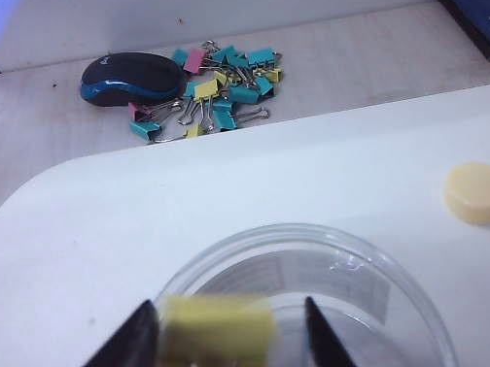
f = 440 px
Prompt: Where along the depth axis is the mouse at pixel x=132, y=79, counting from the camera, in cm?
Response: Around 41.0 cm.

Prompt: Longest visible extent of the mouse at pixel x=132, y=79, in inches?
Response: Around 3.9 in.

